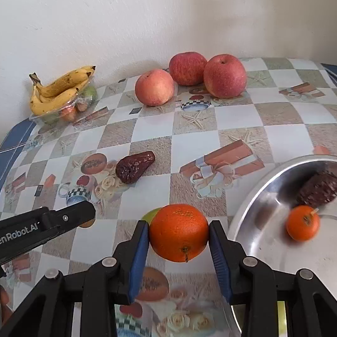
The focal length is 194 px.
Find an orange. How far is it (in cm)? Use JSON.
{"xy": [179, 232], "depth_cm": 10.7}
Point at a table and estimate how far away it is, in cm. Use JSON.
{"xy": [241, 114], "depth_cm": 27.4}
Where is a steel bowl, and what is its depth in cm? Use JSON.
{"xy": [244, 212], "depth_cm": 16.9}
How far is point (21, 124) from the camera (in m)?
0.54
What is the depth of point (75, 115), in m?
0.40
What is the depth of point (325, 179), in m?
0.16
